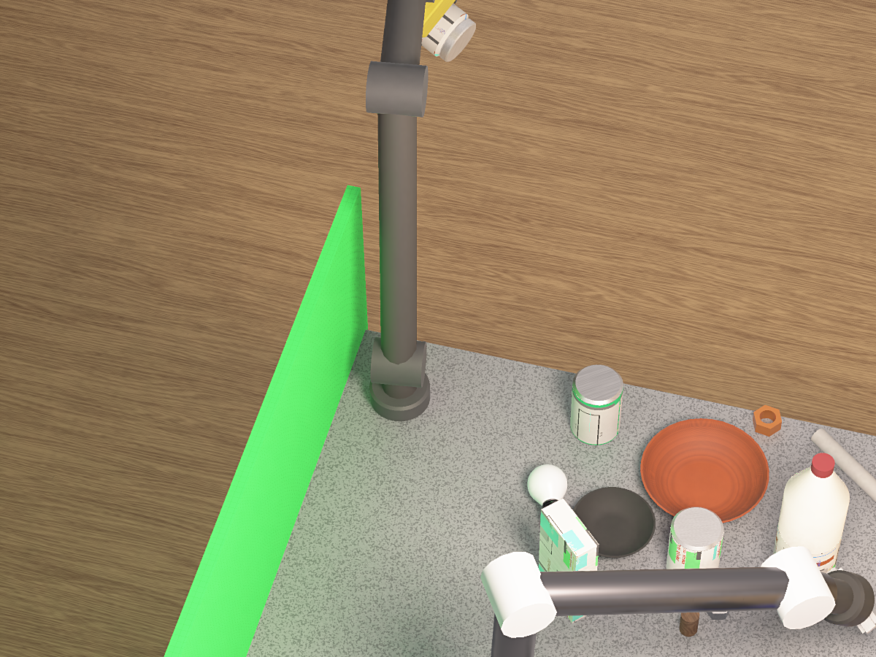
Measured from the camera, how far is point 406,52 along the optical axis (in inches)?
130.68

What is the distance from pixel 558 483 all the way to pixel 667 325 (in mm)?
1409

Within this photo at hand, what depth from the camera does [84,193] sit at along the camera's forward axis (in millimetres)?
5170

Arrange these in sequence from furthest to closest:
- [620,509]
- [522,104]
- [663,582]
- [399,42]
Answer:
[522,104] > [620,509] > [399,42] > [663,582]

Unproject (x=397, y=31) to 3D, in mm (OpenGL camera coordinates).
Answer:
(-55, 402, -3351)

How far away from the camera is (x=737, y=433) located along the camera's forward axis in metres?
3.646

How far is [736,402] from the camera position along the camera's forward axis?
4821 mm

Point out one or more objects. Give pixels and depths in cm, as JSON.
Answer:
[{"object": "bulb", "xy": [547, 485], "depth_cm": 357.3}, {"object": "bowl", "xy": [705, 469], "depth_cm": 364.7}]

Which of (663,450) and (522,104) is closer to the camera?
(663,450)

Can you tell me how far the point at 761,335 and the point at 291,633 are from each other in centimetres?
171.8

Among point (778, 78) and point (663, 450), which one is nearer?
point (663, 450)

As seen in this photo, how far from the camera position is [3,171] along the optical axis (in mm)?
5208

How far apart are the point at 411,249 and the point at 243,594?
1.760 ft

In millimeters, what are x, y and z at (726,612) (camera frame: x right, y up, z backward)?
(406, -399, -3480)

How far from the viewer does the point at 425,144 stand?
5.245 m

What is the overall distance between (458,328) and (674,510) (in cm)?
141.1

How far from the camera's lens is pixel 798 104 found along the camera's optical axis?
17.406 feet

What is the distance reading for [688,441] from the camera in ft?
12.013
